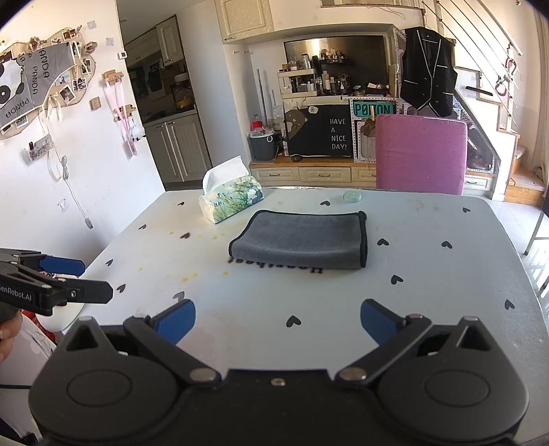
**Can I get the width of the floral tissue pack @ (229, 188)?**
Close to 175 mm.

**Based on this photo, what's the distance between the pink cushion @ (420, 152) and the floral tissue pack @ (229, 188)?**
My estimate is 1565 mm.

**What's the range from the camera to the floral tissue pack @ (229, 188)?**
705 mm or so.

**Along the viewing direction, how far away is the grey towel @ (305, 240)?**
The depth is 563 mm.

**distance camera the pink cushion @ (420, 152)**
Estimated at 1608 mm.

